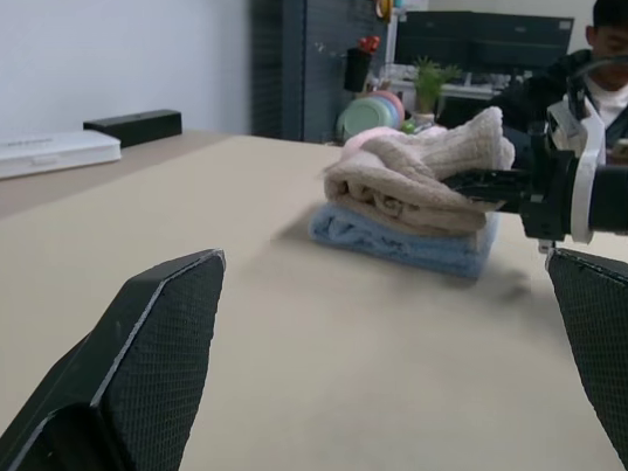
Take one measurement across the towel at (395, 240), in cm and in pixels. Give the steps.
Actual size ≈ 15.7 cm
Edge pixels: (309, 235), (490, 246)
Size in pixels = √((490 − 309)² + (246 − 235)²) = 181 px
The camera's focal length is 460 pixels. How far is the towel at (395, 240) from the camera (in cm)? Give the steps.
Distance = focal length × actual size / size in pixels = 460 × 15.7 / 181 = 39.9 cm
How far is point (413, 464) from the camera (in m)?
0.191
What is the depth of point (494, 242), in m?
0.438
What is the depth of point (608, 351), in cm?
7.8
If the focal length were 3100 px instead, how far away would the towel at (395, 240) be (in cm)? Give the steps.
Distance = focal length × actual size / size in pixels = 3100 × 15.7 / 181 = 268.9 cm
